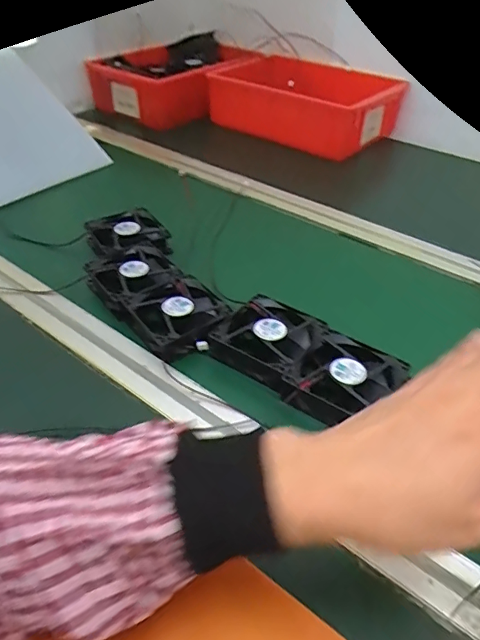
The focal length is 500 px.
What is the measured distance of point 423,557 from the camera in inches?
12.19

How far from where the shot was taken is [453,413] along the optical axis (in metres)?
0.23

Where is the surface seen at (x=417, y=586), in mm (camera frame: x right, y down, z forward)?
(107, 161, 303)

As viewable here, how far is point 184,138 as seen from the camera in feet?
3.01

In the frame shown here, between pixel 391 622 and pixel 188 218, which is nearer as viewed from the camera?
pixel 391 622

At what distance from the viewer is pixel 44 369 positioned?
607 mm

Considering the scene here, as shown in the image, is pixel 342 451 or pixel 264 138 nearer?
pixel 342 451

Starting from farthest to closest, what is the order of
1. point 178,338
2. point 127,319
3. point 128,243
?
point 128,243 → point 127,319 → point 178,338

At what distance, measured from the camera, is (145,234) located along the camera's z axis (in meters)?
0.58

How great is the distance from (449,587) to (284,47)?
923 millimetres

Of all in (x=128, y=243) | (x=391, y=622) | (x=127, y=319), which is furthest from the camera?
(x=128, y=243)

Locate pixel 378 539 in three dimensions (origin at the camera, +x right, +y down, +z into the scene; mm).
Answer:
(61, 97, 223)

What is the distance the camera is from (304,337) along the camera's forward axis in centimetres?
45.8

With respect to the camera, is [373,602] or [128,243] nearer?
[373,602]

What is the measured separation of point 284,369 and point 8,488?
0.23 m

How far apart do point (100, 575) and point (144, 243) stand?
40.4 centimetres

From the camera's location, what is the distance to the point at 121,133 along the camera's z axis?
2.920 feet

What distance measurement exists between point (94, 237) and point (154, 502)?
0.43 meters

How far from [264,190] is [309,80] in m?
0.35

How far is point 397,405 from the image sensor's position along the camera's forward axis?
0.828 feet

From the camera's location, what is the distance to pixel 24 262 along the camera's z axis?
2.156 ft

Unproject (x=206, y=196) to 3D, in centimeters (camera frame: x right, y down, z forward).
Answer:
(-4.5, -16.4, 66.6)

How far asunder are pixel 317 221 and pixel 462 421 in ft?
1.45
